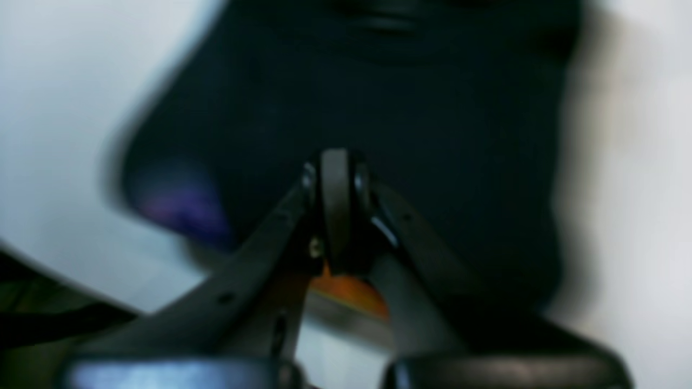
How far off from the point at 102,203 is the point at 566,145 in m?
0.306

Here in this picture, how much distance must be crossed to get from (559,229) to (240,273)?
169 millimetres

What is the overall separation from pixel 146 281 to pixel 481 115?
0.786 feet

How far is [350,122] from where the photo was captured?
188mm

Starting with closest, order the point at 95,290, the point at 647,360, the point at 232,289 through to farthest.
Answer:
1. the point at 232,289
2. the point at 647,360
3. the point at 95,290

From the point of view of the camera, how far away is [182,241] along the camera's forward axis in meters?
0.197

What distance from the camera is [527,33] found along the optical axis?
0.182m

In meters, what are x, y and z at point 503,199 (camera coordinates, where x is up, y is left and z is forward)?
(-0.002, -0.086, 0.162)

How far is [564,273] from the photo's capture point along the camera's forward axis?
15.7 centimetres

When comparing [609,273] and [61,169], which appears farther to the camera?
[61,169]

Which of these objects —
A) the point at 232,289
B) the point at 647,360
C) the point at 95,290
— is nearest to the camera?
the point at 232,289

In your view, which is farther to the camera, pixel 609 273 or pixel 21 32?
pixel 21 32

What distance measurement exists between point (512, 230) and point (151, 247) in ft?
0.741

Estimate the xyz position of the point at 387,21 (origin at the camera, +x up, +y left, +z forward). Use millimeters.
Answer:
(112, -26, 191)

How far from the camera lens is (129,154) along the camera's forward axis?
0.701ft

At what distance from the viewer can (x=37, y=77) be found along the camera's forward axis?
0.248 meters

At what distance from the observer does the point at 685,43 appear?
0.168m

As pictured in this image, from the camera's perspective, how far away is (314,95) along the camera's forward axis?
7.70 inches

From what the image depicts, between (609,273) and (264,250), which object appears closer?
(264,250)

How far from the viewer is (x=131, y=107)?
0.225 metres

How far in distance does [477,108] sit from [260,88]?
0.140 metres

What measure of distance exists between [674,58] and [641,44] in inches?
0.73

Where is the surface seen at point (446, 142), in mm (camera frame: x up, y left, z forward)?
(31, -59, 175)
